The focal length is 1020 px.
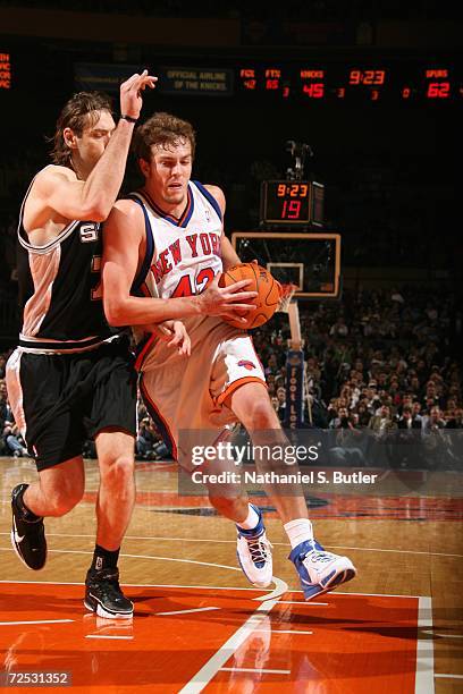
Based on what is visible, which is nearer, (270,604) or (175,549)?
(270,604)

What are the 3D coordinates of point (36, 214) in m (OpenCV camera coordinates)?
(-0.84, -0.57, 4.37)

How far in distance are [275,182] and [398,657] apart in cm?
1038

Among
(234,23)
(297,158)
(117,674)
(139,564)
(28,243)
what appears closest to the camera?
(117,674)

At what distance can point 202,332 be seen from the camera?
4.70 meters

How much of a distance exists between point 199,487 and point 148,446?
421 cm

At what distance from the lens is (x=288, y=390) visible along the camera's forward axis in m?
14.0

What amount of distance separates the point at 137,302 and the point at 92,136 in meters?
0.81

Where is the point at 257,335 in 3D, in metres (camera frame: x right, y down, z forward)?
(0.48, -0.23, 19.27)

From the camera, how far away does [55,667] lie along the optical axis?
360 centimetres

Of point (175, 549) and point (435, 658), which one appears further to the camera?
point (175, 549)

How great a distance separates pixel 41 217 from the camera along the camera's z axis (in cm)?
438

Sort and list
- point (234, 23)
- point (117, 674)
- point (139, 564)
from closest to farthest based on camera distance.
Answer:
point (117, 674), point (139, 564), point (234, 23)

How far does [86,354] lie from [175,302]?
49cm

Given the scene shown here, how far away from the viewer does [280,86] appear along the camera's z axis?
20375 millimetres

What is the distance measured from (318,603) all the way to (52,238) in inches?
87.5

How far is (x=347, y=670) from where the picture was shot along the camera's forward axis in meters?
3.65

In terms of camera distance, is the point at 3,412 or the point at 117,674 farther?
the point at 3,412

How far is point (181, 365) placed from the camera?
187 inches

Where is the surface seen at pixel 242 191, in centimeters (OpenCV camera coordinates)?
(24, -349, 2269)

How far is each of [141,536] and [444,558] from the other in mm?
2300

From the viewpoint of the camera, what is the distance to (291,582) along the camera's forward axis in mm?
5738

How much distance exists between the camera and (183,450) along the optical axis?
4820 mm
